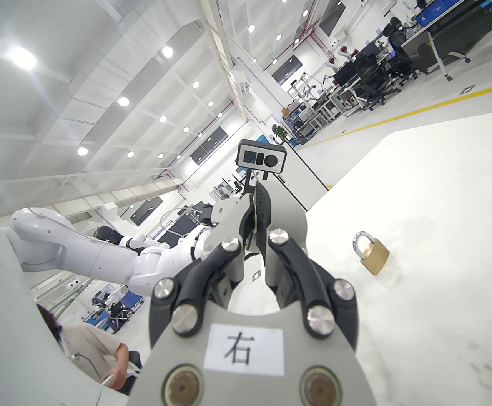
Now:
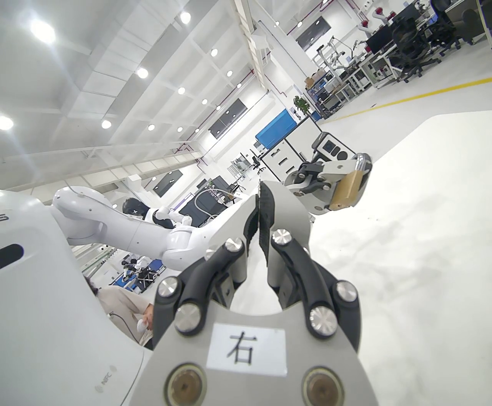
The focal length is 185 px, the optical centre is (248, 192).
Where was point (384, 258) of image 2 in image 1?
[356, 266]
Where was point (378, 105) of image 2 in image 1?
[348, 131]
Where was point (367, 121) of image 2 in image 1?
[339, 145]
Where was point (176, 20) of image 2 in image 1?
[159, 54]
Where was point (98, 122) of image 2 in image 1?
[74, 148]
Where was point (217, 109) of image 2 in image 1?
[199, 136]
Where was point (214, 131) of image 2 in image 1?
[196, 157]
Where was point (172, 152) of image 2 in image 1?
[152, 179]
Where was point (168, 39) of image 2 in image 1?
[150, 71]
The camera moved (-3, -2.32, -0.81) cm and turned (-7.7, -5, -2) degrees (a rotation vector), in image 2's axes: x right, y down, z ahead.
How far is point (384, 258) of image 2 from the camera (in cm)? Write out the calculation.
In image 1: (356, 266)
Lens distortion: too large to triangulate
Estimated depth ≈ 30.2 cm
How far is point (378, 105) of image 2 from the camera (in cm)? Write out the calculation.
In image 1: (348, 131)
Lens distortion: small
Corrected for the turn = (348, 131) rotated by (7.7, 5, 2) degrees = (379, 102)
Shift in y = 102 - 105 = -3 px, too small to triangulate
Estimated depth ≈ 356.6 cm
